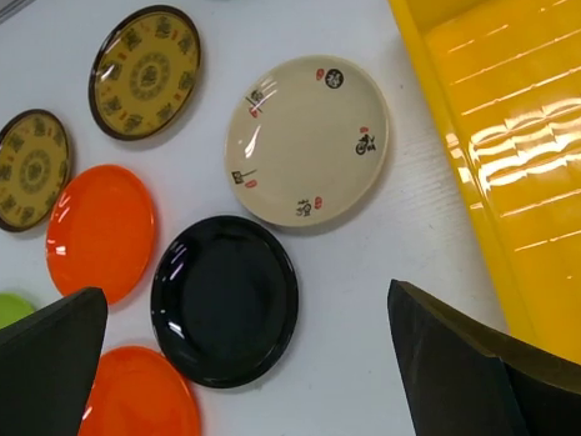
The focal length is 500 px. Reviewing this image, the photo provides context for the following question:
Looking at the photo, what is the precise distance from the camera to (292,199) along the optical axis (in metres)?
0.432

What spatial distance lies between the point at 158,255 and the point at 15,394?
398 mm

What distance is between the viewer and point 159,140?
0.509 meters

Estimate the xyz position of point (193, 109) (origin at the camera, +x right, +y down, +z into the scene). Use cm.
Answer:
(-9.9, -11.0, 49.9)

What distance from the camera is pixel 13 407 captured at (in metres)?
0.091

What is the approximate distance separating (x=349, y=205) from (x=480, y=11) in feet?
0.599

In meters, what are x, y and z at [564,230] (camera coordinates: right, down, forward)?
(0.187, 0.009, 0.346)

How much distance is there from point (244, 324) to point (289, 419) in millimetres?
86

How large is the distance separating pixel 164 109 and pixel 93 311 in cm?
40.8

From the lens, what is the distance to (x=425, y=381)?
119mm

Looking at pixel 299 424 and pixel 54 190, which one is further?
pixel 54 190

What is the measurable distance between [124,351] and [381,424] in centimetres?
24.7

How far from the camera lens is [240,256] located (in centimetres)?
43.5

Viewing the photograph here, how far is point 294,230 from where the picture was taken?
1.409ft

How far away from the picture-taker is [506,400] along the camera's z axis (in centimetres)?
7.9

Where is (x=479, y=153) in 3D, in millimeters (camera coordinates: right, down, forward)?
(141, -48, 378)

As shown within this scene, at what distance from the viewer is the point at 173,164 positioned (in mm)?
497

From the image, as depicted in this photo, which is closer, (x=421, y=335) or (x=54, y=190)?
(x=421, y=335)

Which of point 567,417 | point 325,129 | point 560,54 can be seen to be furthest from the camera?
point 325,129

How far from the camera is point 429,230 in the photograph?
385 mm

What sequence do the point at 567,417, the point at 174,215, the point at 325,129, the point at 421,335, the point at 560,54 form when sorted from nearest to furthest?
the point at 567,417
the point at 421,335
the point at 560,54
the point at 325,129
the point at 174,215

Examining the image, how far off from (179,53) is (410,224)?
302mm

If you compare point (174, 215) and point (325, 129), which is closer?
point (325, 129)
